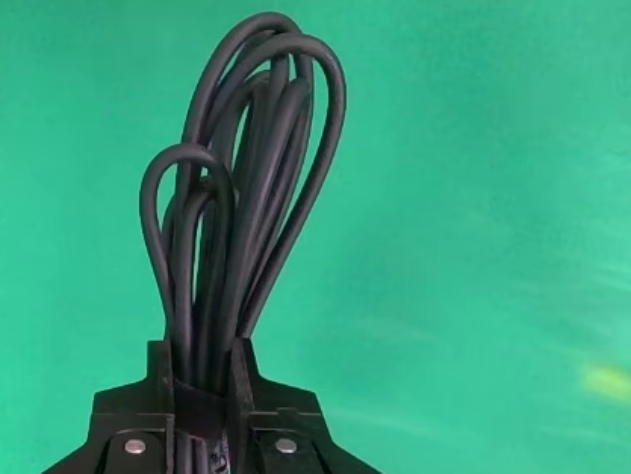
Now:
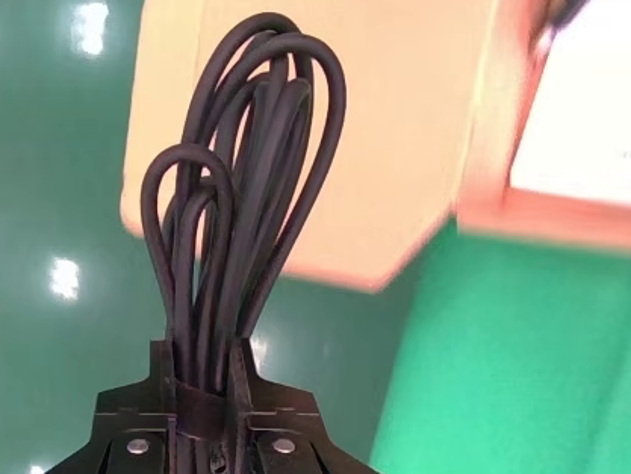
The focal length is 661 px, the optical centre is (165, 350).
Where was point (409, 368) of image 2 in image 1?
out of view
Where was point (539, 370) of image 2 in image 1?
[71, 24]
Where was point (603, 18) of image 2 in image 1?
out of view
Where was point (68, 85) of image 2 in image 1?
out of view
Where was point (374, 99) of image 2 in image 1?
out of view
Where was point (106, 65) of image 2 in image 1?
out of view
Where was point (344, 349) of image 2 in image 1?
out of view
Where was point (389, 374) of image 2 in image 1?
out of view
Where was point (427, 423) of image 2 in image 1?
out of view
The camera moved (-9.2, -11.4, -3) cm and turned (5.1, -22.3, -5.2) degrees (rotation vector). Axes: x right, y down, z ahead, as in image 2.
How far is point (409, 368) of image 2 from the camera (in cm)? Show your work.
Match in image 1: out of view, so can't triangulate
Estimated depth ≈ 34.0 cm
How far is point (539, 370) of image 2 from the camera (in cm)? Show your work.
Match in image 1: (71, 24)
Lens distortion: small
Without the rotation = (71, 24) rotated by (-5.1, 22.3, 5.2) degrees = (358, 91)
Disparity in y = 91 - 370 = -279 px
Pixels from centre = 91 - 350 = -259 px
Depth = (focal length * move down - pixels from centre * move ahead) / disparity = (661 * (-11.4) - (-259) * (-3)) / (-279) = (-7535.4 - 777) / (-279) = -8312.4 / (-279) = 29.8 cm
